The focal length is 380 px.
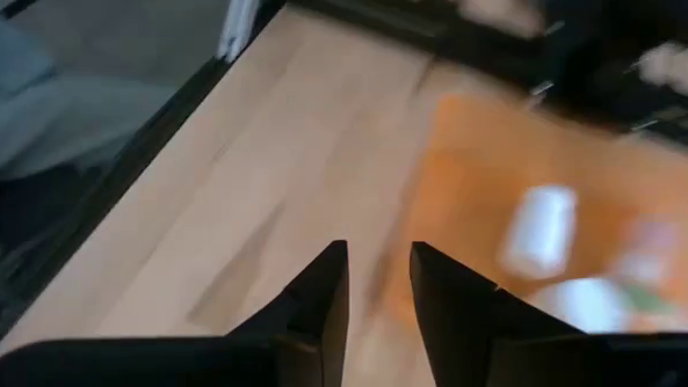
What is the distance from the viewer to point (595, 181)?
360mm

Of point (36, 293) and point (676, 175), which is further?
point (676, 175)

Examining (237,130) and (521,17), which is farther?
(521,17)

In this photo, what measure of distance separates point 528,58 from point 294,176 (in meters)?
0.286

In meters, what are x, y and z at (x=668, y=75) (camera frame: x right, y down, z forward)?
(0.376, -0.136, 0.426)

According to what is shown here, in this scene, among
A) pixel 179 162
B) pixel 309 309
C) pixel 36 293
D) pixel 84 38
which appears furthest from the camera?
pixel 84 38

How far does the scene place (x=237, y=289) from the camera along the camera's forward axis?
0.283 m

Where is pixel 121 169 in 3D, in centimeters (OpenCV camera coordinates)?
(-18.9, -2.0, 31.9)

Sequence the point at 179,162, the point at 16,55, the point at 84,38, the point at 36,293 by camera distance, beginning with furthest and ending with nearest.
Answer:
the point at 84,38, the point at 16,55, the point at 179,162, the point at 36,293

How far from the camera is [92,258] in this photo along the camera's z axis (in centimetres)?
28.3

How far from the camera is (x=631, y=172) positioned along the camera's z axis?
0.370m

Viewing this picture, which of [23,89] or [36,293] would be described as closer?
[36,293]

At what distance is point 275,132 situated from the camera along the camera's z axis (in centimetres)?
35.4

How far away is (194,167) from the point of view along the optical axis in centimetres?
32.8

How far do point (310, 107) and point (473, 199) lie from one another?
17.9cm

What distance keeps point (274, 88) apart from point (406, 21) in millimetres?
174

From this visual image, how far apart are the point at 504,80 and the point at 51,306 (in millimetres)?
455

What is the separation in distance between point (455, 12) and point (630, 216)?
0.930 ft

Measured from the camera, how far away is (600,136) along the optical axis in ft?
1.277

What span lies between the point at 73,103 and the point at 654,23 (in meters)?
0.508

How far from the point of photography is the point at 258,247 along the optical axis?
30.0 cm

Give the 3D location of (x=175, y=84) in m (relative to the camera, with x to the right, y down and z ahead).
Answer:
(-0.166, -0.108, 0.370)

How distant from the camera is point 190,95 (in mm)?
363
